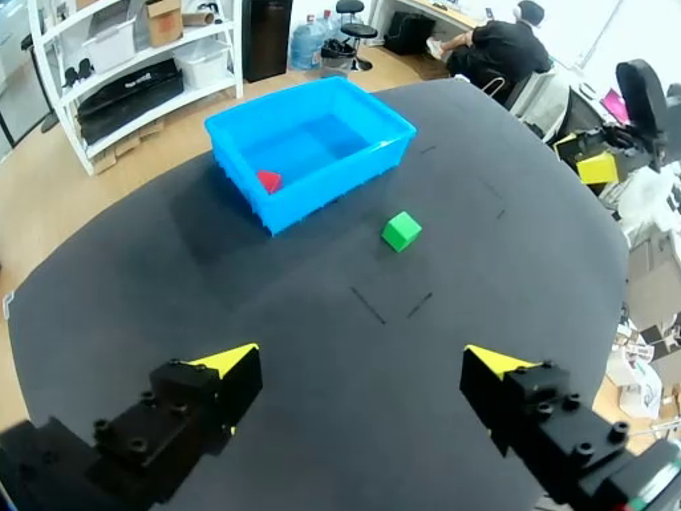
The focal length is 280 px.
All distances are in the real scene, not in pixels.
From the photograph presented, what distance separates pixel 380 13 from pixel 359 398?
2.93m

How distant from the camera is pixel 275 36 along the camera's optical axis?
1.42 m

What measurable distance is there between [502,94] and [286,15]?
1.61 metres

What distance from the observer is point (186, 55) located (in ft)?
3.89

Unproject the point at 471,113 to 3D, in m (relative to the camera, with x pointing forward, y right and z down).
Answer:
(0.532, 0.298, -0.328)

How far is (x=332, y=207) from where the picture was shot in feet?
1.11

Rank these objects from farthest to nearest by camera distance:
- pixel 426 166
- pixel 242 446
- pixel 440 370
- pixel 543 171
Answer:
pixel 543 171 > pixel 426 166 > pixel 440 370 > pixel 242 446

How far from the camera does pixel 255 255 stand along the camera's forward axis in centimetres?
29.6

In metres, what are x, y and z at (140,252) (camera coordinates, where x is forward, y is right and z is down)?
(0.275, -0.243, -0.001)

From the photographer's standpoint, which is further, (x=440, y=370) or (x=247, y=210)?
(x=247, y=210)

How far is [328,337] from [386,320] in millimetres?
63

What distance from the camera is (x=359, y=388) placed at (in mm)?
244

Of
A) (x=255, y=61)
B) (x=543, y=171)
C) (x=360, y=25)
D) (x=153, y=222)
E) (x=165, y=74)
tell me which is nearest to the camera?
(x=153, y=222)

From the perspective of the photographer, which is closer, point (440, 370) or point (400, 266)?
point (440, 370)

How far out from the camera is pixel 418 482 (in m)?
0.20

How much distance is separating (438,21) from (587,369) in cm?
304.1

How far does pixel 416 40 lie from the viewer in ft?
6.86

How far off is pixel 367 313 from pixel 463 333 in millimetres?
115

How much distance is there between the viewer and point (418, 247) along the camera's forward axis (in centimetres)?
33.0

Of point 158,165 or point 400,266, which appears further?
point 158,165

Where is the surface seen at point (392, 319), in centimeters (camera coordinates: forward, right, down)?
(28.3, 5.3, 6.7)

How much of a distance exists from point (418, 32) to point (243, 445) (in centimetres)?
307.4

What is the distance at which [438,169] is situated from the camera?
1.334 ft
